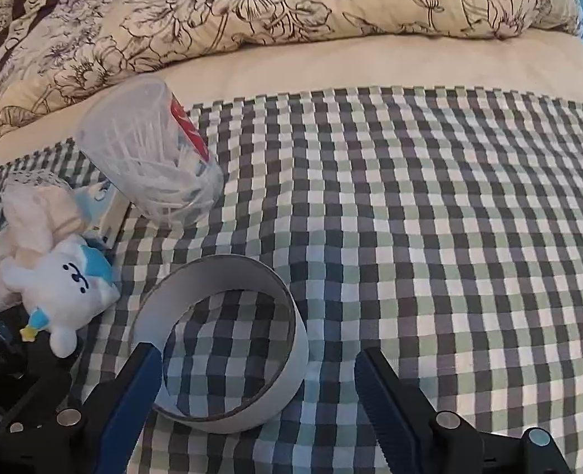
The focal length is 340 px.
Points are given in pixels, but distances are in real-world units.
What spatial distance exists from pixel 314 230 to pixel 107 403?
0.470 ft

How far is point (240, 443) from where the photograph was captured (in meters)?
0.13

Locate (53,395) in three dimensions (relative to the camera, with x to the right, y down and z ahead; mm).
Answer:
(-116, 77, 126)

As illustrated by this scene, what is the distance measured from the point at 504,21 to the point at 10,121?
26.58 inches

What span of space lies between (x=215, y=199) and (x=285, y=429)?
0.484 feet

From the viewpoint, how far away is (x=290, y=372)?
13.2 cm

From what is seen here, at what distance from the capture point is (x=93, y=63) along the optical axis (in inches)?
12.99

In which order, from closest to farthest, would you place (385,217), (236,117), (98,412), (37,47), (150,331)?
(98,412) < (150,331) < (385,217) < (236,117) < (37,47)

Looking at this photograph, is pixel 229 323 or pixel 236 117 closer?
pixel 229 323

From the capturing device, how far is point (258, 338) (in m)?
0.16

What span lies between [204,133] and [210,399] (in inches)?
7.81

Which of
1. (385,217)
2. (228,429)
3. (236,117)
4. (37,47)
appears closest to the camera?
(228,429)

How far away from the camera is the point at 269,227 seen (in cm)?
19.9

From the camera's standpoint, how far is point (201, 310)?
178 mm

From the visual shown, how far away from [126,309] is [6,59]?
0.58 m

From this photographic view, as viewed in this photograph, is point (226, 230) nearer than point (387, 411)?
No

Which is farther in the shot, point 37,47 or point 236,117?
point 37,47

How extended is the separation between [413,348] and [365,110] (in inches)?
7.09

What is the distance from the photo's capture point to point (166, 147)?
0.560ft

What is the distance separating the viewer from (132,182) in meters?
0.18

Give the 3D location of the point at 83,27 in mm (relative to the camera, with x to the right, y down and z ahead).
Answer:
(-291, -315, 363)

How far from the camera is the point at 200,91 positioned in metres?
0.31

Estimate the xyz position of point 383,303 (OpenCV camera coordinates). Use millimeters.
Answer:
(47, 33, 167)
